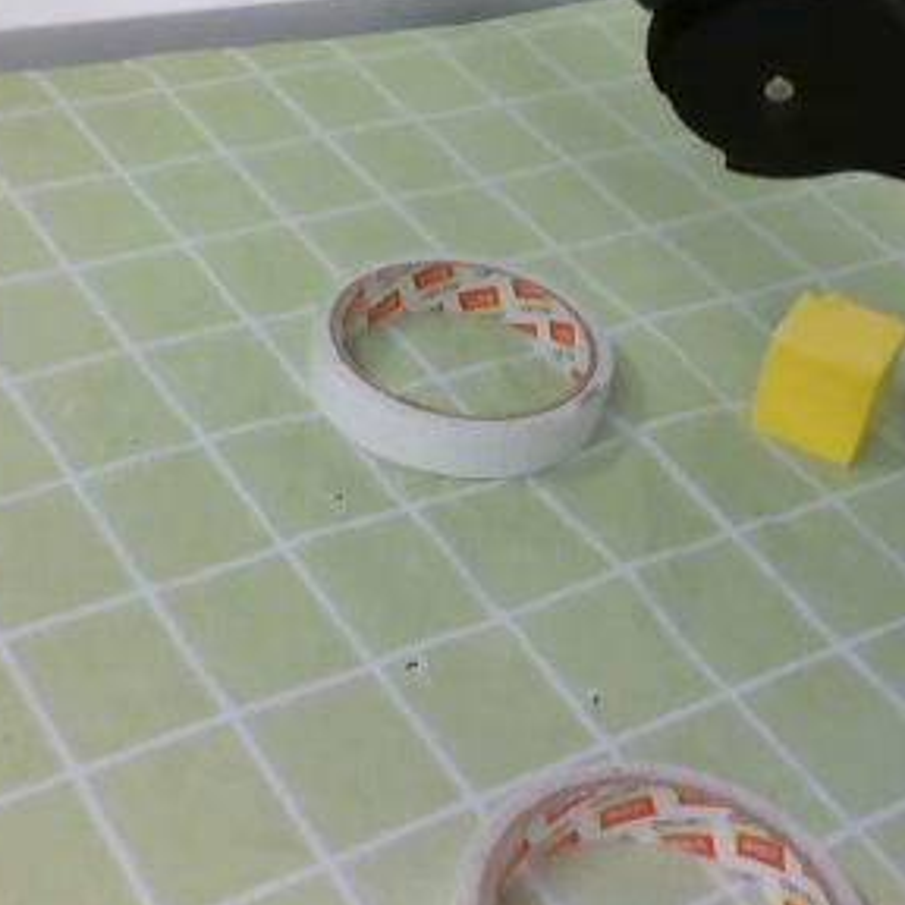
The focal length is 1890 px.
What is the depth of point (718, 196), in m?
0.73
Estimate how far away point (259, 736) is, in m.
0.47
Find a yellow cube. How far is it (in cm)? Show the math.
Pixel: (828, 378)
Edge pixels: (794, 449), (853, 303)
Apparent size = √((853 - 794)² + (449 - 303)²) = 157 px
Real size ≈ 5.0 cm
Distance = focal length · real size / apparent size = 1890 · 5.0 / 157 = 60.2 cm
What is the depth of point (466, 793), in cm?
46.6
